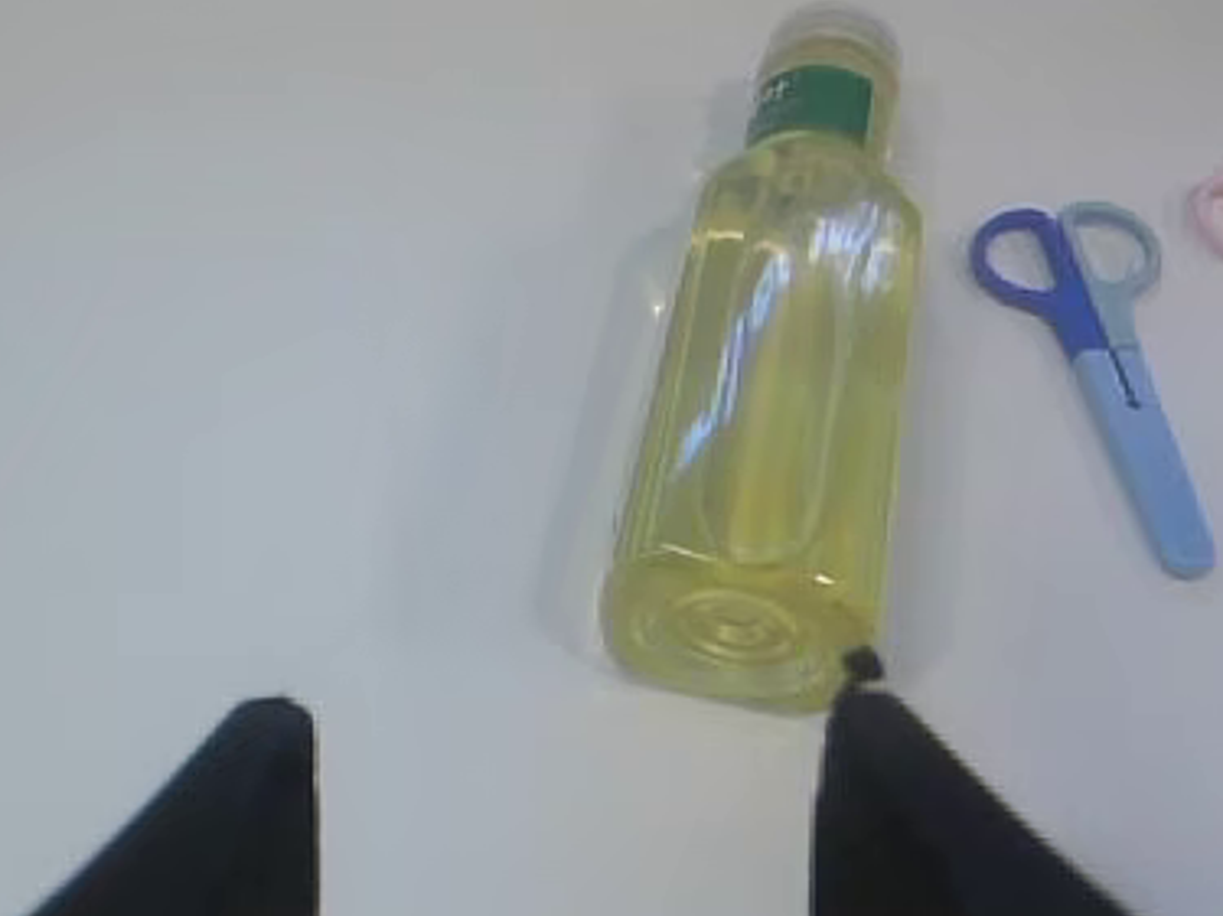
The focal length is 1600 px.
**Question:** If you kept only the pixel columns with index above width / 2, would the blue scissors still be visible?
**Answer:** Yes

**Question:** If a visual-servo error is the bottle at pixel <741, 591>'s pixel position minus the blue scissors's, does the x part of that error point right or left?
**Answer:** Left

